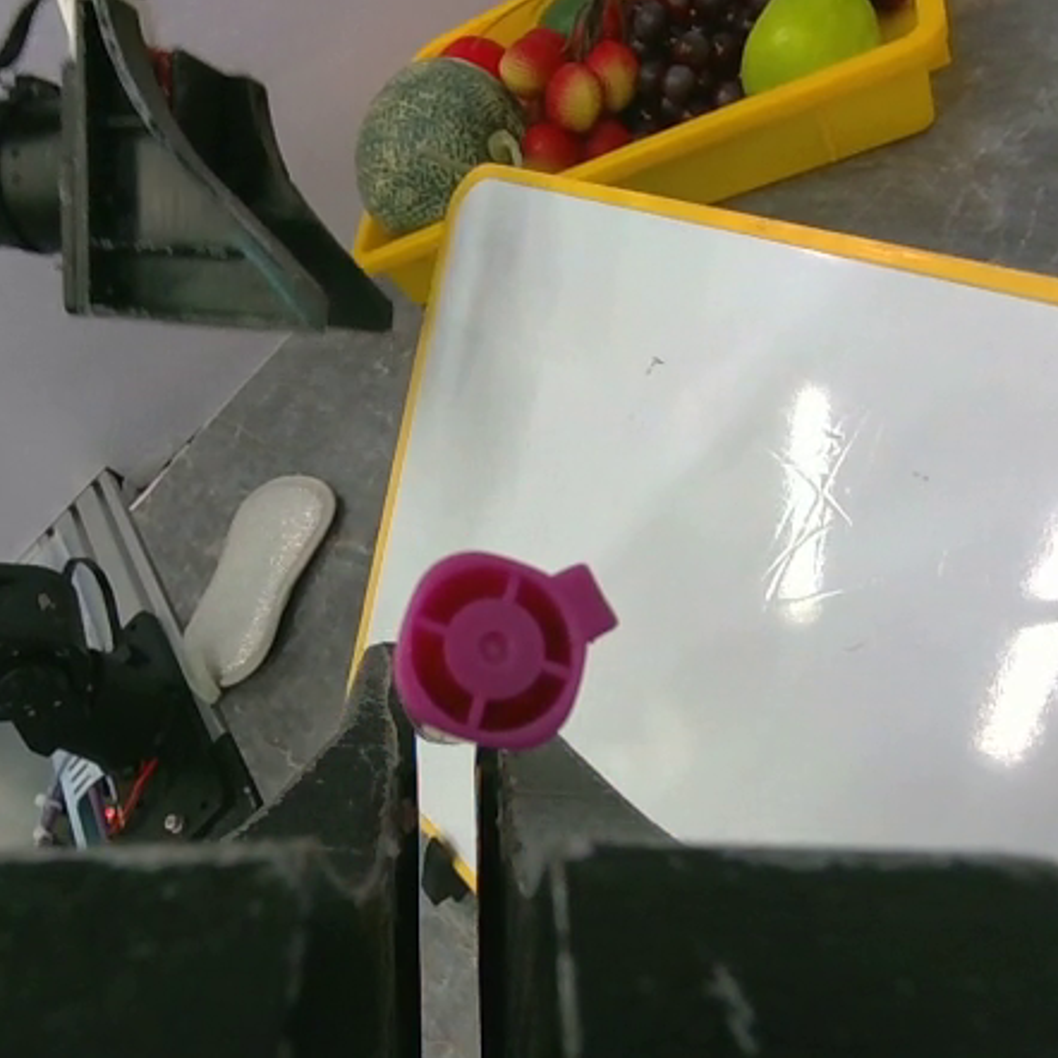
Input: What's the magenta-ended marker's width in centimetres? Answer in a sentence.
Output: It measures about 1.5 cm.
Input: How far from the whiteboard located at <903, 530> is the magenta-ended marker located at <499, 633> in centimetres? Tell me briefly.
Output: About 19.6 cm apart.
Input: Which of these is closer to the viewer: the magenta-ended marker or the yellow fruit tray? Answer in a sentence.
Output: That would be the magenta-ended marker.
